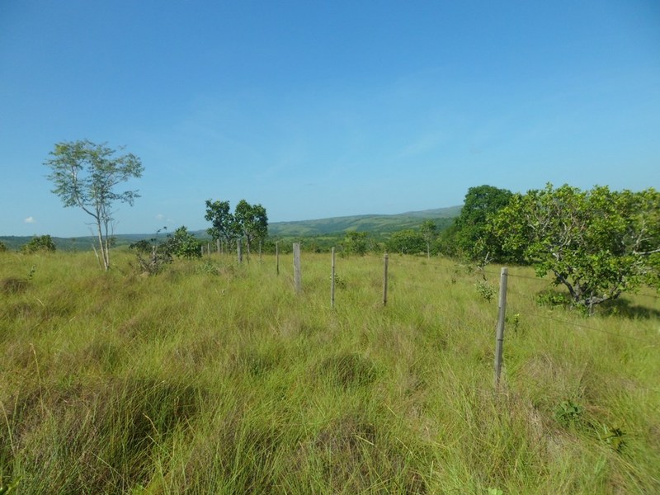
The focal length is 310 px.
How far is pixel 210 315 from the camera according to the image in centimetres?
532

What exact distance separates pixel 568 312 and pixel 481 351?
3446mm

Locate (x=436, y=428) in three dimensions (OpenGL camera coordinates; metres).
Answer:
(0.87, -1.49, -2.52)

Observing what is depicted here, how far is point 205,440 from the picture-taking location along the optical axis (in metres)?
2.14

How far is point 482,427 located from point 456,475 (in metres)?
0.57

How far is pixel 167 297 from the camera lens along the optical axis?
6602 mm

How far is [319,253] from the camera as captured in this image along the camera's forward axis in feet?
70.7

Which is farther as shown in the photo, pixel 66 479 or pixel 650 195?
pixel 650 195

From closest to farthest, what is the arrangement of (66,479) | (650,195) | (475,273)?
(66,479) → (650,195) → (475,273)

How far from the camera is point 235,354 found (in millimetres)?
3662

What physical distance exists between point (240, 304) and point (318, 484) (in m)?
4.53

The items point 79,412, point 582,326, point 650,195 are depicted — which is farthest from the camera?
point 650,195

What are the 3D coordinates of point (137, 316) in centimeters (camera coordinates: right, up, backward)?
(-314, -112, -498)

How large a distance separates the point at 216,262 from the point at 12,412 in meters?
10.1

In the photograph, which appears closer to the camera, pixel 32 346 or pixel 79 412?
pixel 79 412

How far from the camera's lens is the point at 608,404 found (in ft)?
9.51

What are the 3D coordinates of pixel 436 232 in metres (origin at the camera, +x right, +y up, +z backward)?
(13.20, 1.89, -37.75)

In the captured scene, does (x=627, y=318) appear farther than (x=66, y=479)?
Yes

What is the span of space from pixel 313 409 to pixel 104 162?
12619 millimetres

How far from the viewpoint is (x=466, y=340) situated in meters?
4.38

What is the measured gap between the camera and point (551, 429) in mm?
2512

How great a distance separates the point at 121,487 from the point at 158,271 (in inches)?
357

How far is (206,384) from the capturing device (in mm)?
3051
